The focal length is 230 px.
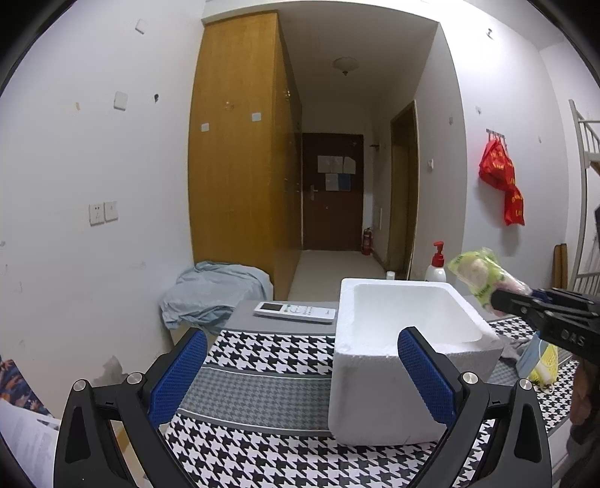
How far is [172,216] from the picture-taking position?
4.102ft

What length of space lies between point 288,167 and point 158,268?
161.4 centimetres

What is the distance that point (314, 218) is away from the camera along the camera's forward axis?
395.1cm

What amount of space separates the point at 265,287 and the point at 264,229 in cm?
36.8

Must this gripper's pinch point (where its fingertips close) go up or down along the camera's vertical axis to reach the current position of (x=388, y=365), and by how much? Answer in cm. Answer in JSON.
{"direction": "down", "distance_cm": 5.3}

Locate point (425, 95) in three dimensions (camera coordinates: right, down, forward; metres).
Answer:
(1.112, -1.485, 1.456)

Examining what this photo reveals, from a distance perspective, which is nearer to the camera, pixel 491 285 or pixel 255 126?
pixel 491 285

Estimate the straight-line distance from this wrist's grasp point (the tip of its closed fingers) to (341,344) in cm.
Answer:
7.9

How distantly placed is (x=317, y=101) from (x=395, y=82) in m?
1.540

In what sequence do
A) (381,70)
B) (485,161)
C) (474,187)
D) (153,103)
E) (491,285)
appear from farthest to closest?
(381,70), (474,187), (485,161), (153,103), (491,285)

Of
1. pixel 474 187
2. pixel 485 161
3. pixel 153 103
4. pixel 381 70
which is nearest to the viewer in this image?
pixel 153 103

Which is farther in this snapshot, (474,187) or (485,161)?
(474,187)

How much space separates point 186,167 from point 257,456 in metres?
1.607

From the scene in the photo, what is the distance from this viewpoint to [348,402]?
19.1cm

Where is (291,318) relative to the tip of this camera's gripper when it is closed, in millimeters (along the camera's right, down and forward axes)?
(-23, 100, 402)

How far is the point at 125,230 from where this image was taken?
846 millimetres

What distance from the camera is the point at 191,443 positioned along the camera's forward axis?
207mm

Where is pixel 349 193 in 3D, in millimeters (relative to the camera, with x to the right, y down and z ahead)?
(813, -1149, 3783)

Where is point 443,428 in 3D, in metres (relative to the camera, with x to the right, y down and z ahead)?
(0.174, 0.205, 0.186)

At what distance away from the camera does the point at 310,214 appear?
12.915 feet

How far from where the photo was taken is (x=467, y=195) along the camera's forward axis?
1.180m

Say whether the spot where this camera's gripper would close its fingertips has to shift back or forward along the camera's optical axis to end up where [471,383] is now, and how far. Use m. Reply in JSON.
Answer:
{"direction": "back", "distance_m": 0.072}

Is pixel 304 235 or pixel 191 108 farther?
pixel 304 235

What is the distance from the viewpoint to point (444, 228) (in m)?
1.506

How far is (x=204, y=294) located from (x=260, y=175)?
30.95 inches

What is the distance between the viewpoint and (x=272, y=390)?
320mm

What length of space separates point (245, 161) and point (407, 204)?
205.3 centimetres
